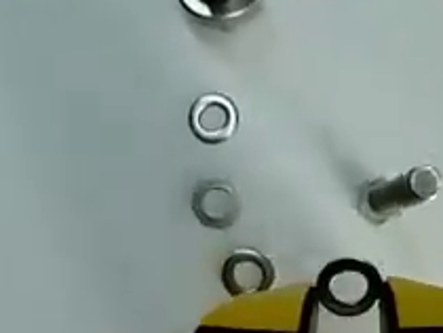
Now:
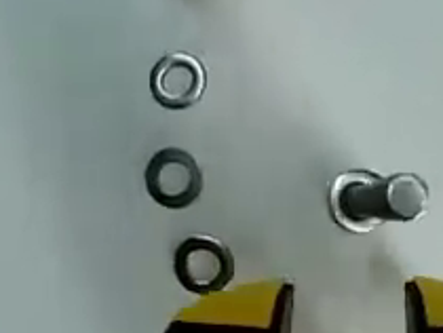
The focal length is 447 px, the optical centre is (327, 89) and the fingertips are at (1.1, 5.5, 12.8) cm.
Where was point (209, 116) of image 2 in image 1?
[243, 146]
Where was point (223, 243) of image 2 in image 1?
[264, 255]
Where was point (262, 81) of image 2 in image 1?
[287, 111]
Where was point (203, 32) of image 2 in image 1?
[233, 75]
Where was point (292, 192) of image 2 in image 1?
[320, 201]
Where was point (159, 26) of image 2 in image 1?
[191, 71]
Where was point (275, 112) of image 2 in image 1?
[300, 137]
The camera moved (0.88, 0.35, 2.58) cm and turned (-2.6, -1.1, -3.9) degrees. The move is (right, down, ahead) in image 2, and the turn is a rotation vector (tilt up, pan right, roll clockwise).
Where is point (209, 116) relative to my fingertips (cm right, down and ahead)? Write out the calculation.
Same point in image 1: (243, 146)
Lens distortion: small
With the camera's turn undone = (243, 146) rotated by (2.6, 1.1, 3.9) degrees = (249, 120)
Shift in x = 249 - 209 = 40 px
Pixels from centre = 249 - 327 = -78 px
Depth = (focal length * move right - pixels from centre * move ahead) / shift = (447 * 0.88 - (-78) * 2.58) / 40 = (393.36 - (-201.24)) / 40 = 594.6 / 40 = 14.9 cm
Right of the camera = (x - centre x) * depth / focal length = (209 - 327) * 14.9 / 447 = -3.9 cm
Down from the camera = (y - centre y) * depth / focal length = (116 - 89) * 14.9 / 447 = 0.9 cm
From the fingertips = (right, down, depth) - fingertips = (-3.9, 0.9, 14.9) - (1.1, 5.5, 12.8) = (-5.0, -4.6, 2.1) cm
Between the fingers? no
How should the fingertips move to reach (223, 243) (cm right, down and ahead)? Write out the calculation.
Same point in image 1: (264, 255)
Lens distortion: noticeable, but triangulation still works here
With the camera's turn undone = (264, 255) rotated by (2.6, 1.1, 3.9) degrees = (263, 228)
Shift in x = 263 - 223 = 40 px
Pixels from centre = 263 - 327 = -64 px
Depth = (focal length * move right - pixels from centre * move ahead) / shift = (447 * 0.88 - (-64) * 2.58) / 40 = (393.36 - (-165.12)) / 40 = 558.48 / 40 = 14.0 cm
Right of the camera: about -3.4 cm
Down from the camera: about 5.1 cm
From the fingertips = (right, down, depth) - fingertips = (-3.4, 5.1, 14.0) - (1.1, 5.5, 12.8) = (-4.5, -0.4, 1.2) cm
Between the fingers? maybe
